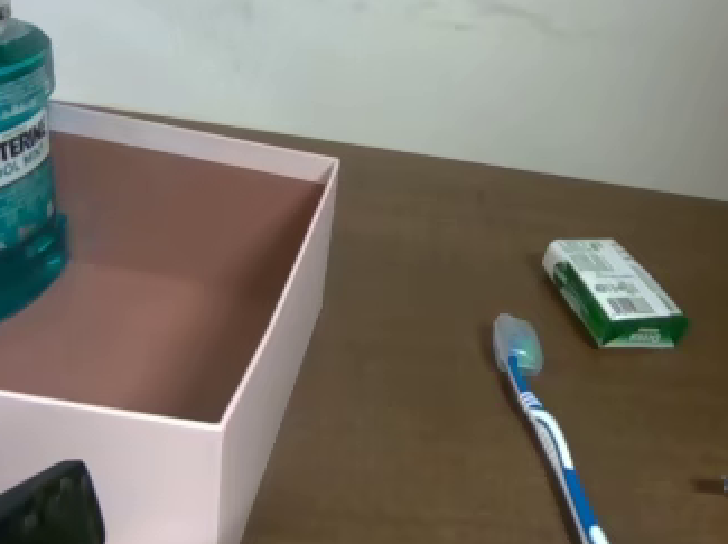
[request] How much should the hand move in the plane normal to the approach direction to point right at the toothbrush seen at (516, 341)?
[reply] You'd move 35 mm to the right and 146 mm down.
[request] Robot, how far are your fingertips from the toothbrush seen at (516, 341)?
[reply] I estimate 304 mm.
